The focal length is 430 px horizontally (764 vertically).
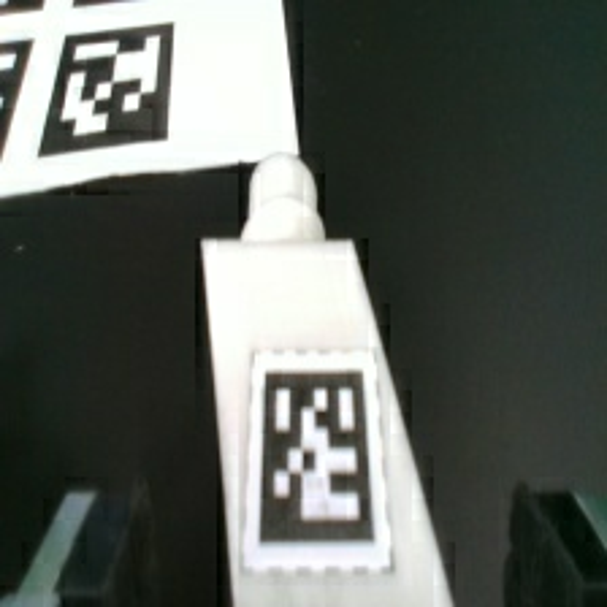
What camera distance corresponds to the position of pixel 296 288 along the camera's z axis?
0.308 ft

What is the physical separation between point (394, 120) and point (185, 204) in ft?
0.278

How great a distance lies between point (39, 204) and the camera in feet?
0.503

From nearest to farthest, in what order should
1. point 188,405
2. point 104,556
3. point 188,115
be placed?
point 104,556
point 188,405
point 188,115

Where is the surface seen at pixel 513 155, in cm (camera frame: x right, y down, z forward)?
(8.0, -3.1, 16.8)

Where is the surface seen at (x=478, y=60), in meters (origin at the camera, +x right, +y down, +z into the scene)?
(0.076, -0.060, 0.192)

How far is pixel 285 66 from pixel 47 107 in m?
0.098

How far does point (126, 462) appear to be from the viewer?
11.6 cm

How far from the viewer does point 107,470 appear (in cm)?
11.5

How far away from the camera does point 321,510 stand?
74 millimetres

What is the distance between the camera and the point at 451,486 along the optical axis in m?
0.115

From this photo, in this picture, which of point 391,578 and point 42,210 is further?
point 42,210

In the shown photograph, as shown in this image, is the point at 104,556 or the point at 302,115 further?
the point at 302,115

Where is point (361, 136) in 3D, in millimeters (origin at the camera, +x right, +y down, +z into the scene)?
(22, -36, 171)

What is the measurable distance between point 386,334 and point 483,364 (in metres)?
0.029

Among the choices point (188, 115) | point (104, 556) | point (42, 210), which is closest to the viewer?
point (104, 556)

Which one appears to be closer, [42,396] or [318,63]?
[42,396]

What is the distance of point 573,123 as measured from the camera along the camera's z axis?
176 mm

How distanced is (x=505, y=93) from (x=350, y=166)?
74 millimetres

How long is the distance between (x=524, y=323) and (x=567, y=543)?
7.4 centimetres

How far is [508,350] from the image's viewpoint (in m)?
0.132

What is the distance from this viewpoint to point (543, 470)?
0.385 feet

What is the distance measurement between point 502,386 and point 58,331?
13.5cm
